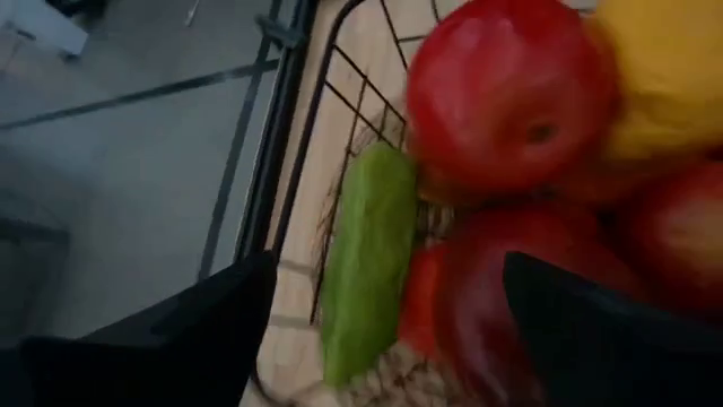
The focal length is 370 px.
what sideways direction should the red apple at (510, 92) move in to be centred in the image horizontally? -> left
quick one: does the green cucumber at (367, 260) move right or left to get to the red apple at (510, 92)? -> right
Down or up in the picture: which way must the red apple at (510, 92) go to end up at the green cucumber at (367, 260)? -> down
Will moving the gripper forward by 7.2 centimeters overshoot the green cucumber at (367, 260) at the fingertips? (yes/no) -> yes
